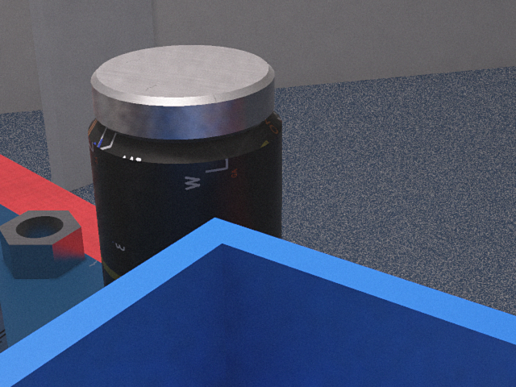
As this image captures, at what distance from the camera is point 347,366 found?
0.224m

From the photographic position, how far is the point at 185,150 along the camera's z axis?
258 mm

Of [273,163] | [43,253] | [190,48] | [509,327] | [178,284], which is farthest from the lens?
[43,253]

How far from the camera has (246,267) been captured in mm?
233

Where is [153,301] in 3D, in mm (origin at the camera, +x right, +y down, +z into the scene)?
(-27, 28, 215)

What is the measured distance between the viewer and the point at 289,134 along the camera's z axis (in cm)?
302.0

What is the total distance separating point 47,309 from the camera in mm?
339

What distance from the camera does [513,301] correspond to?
2025 millimetres

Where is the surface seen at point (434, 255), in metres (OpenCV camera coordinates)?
(0.474, 0.168, 2.227)

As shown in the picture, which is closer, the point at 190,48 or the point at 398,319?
the point at 398,319

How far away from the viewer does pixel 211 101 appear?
253 mm

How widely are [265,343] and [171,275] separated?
39 mm

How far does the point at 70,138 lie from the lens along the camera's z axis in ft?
8.315

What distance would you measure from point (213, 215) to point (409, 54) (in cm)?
342.9

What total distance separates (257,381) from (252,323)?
0.020 m

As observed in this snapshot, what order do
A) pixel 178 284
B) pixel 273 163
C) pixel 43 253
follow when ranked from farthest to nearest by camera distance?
pixel 43 253, pixel 273 163, pixel 178 284

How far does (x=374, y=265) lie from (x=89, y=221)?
1.822 metres

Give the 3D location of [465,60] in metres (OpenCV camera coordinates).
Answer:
(0.917, -0.590, 3.656)

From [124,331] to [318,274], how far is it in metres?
0.052

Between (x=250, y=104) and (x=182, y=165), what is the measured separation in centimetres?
2.9

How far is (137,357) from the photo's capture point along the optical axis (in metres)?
0.215

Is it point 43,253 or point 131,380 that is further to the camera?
point 43,253
